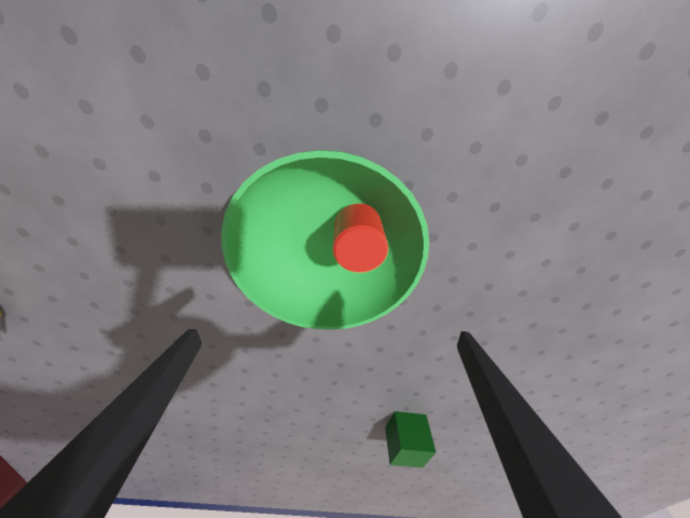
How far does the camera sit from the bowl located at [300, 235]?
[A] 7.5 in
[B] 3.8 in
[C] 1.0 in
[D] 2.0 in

A

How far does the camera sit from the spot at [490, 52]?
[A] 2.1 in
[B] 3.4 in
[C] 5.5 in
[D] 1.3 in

C

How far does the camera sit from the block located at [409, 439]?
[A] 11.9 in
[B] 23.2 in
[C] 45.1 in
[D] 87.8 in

A

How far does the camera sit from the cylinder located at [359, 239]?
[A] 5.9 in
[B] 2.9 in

A

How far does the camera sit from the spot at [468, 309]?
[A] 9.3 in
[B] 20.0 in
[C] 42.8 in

A

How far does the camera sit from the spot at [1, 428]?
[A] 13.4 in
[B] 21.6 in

A

